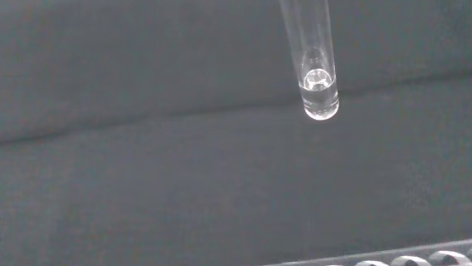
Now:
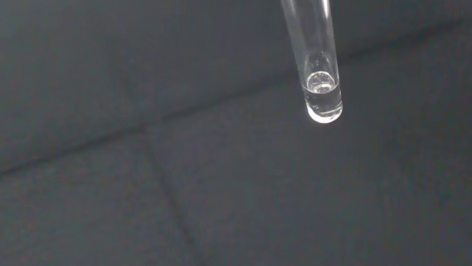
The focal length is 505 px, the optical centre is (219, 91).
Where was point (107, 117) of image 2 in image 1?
[458, 54]
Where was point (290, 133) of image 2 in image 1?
out of view
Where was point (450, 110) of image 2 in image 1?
out of view
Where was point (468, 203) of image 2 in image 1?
out of view
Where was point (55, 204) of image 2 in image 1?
[410, 127]
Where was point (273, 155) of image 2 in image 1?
out of view
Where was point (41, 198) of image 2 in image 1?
[394, 118]
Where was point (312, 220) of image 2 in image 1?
out of view
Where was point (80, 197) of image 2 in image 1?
[437, 126]
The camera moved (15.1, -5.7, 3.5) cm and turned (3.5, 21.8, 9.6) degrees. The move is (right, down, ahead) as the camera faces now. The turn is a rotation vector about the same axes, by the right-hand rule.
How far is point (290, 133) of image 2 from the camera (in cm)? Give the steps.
In image 1: out of view, so can't triangulate
Depth by eye: about 52.9 cm
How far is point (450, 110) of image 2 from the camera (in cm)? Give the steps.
In image 1: out of view, so can't triangulate
Depth by eye: about 54.1 cm
